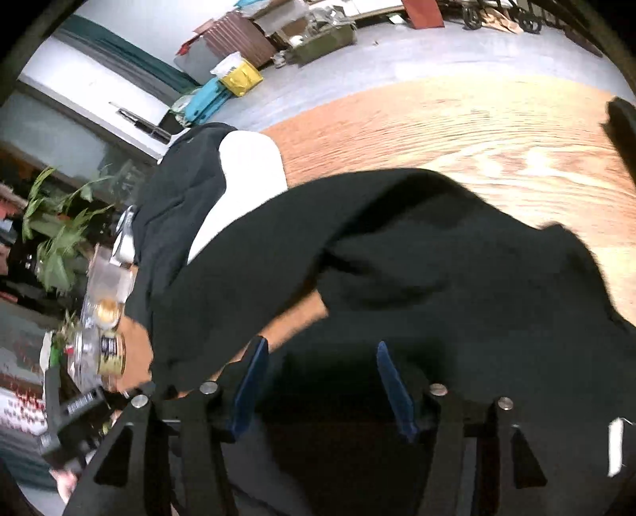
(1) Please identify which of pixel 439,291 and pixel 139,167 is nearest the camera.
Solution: It's pixel 439,291.
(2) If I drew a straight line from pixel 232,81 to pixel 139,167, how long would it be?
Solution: Around 1166 millimeters.
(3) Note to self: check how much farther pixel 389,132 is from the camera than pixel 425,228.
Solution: Close to 49 millimeters.
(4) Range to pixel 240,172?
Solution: Estimated at 293 millimeters.
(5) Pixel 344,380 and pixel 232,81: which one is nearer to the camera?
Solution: That would be pixel 344,380.
